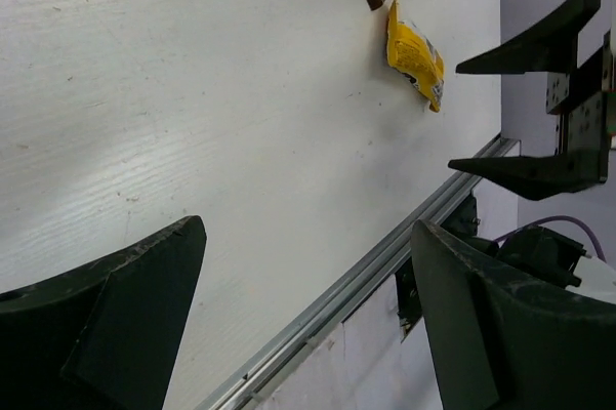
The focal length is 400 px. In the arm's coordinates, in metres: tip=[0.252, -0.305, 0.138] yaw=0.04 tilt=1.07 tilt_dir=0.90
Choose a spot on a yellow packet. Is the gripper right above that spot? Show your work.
Yellow packet: at (413, 55)
Spot straight below the gripper: (149, 190)
Offset right in the picture: about 0.226 m
Offset up in the picture: about 0.094 m
Picture right, in the arm's axes = (cos(yaw), sin(yaw)) = (cos(0.04), sin(0.04)) = (0.999, 0.040)
Picture up, in the arm's axes = (-sin(yaw), cos(yaw)) = (-0.040, 0.999)
Move = offset right * picture right + offset up * picture up = 0.226 * (0.999, 0.040) + 0.094 * (-0.040, 0.999) = (0.222, 0.103) m
New position = tip + move = (0.252, -0.305) + (0.222, 0.103) = (0.474, -0.202) m
Distance to move = sqrt(0.222^2 + 0.103^2) = 0.245 m
Lined up (within 0.02 m)? 0.245 >= 0.02, so no
